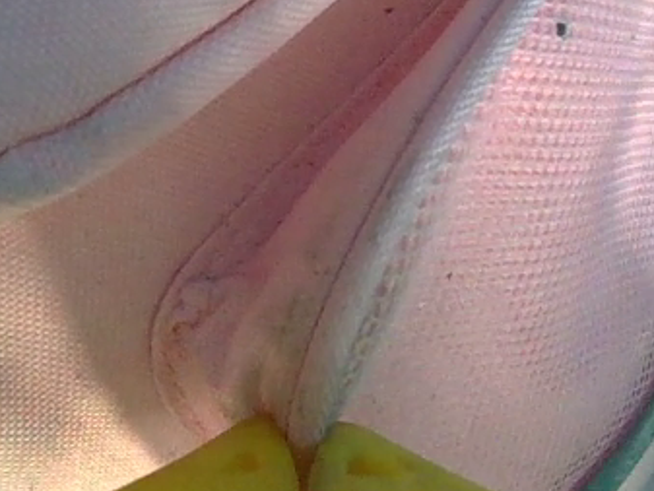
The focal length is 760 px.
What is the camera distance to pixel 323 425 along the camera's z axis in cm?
8.8

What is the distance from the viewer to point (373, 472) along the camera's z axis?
8.0cm

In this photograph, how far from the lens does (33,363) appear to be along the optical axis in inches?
3.89

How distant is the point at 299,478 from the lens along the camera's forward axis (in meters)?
0.080

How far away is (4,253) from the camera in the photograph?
0.303 feet

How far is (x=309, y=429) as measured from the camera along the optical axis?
87mm

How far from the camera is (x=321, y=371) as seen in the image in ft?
0.293

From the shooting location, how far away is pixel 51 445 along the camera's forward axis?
4.05 inches
